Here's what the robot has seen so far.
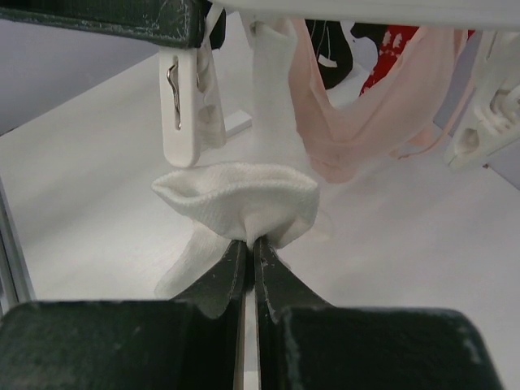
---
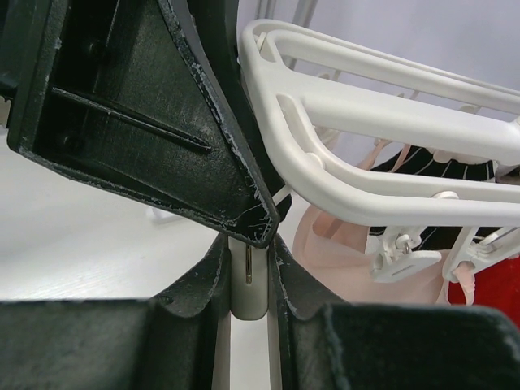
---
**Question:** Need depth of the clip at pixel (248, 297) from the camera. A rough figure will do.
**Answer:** 12 cm.

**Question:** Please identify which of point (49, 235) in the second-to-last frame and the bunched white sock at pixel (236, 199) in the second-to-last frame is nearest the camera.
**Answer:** The bunched white sock at pixel (236, 199) in the second-to-last frame.

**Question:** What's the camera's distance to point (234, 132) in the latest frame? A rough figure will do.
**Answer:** 10 cm.

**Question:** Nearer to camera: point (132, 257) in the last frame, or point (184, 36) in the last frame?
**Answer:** Point (184, 36) in the last frame.

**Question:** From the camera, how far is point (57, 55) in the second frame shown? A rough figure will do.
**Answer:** 9 cm.

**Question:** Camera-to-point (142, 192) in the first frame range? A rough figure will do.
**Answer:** 55 cm.

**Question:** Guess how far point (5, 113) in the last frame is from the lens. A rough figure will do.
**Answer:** 10 cm.

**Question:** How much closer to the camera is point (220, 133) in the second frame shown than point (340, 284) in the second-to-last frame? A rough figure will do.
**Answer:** 34 cm.

